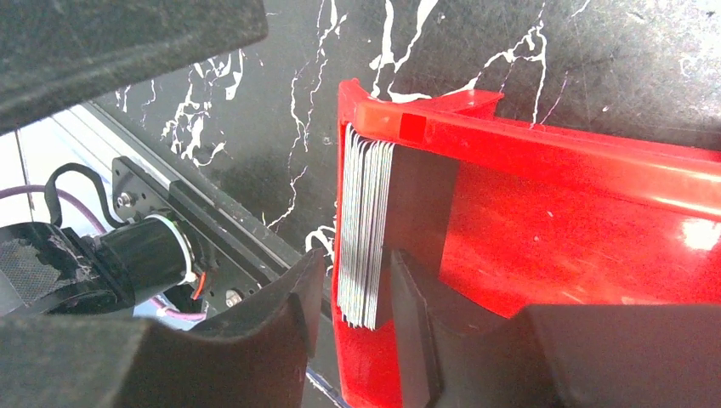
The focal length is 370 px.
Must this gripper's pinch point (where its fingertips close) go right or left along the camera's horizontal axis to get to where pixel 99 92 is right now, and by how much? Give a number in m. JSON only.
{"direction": "left", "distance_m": 0.034}

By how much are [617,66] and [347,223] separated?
0.11 m

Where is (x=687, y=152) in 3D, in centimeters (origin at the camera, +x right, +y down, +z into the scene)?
(11.2, -1.9, 12.5)

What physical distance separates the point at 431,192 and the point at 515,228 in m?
0.04

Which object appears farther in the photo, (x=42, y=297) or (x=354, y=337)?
(x=42, y=297)

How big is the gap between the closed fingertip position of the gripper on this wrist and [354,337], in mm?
35

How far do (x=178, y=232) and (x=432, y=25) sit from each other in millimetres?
252

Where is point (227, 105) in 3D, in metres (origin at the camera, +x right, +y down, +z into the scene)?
(-0.089, -0.068, 0.243)

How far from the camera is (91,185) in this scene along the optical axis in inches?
14.14

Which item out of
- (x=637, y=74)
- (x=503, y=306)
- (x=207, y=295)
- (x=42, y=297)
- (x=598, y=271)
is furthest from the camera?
(x=207, y=295)

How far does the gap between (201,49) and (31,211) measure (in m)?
0.64

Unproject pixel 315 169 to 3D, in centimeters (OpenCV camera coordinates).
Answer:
(-2.7, -2.3, 22.1)

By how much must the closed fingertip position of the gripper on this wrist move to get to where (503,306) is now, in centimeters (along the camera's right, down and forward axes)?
(7.2, 2.9, 3.0)

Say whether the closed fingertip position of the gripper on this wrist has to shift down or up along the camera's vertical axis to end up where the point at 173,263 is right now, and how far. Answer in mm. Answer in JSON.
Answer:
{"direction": "down", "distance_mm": 26}

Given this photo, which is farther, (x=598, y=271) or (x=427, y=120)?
(x=598, y=271)

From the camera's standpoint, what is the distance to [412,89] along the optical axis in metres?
0.17

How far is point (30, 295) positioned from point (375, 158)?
226 mm

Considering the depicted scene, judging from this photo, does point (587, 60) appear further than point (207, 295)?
No

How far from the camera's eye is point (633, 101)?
0.13m

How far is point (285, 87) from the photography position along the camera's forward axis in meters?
0.21

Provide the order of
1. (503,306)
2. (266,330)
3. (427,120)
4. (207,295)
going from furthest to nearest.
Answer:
(207,295)
(503,306)
(427,120)
(266,330)

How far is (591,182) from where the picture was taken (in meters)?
0.08

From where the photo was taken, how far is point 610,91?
13.5 centimetres

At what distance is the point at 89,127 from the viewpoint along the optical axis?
0.35 m

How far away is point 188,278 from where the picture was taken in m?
0.31

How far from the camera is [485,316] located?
0.255ft

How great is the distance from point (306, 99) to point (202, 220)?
15.6cm
